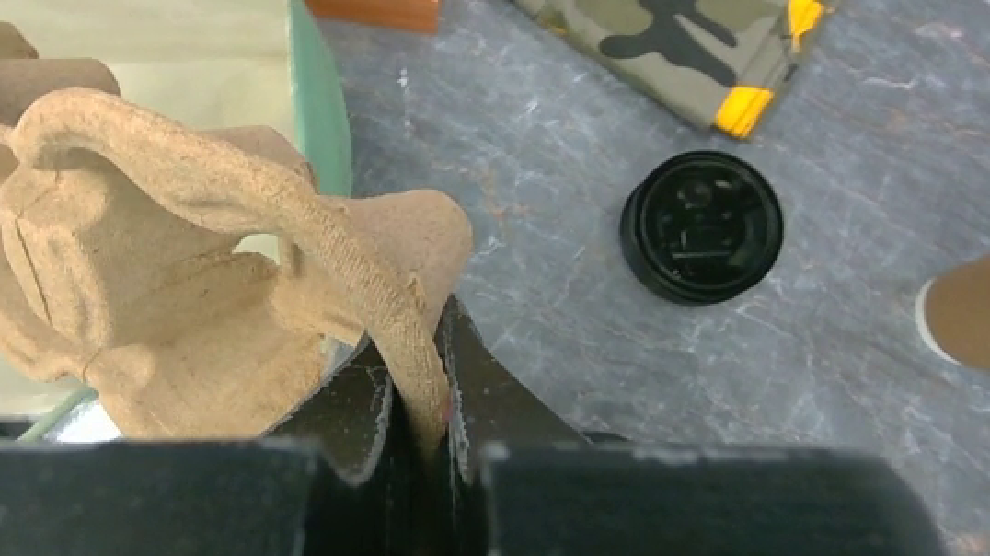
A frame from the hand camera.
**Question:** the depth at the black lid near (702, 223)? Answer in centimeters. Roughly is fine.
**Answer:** 45

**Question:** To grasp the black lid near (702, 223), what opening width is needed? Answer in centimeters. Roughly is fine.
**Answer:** 9

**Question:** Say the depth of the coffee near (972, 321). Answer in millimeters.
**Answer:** 426

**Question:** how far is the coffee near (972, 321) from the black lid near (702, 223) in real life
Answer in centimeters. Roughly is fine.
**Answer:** 17

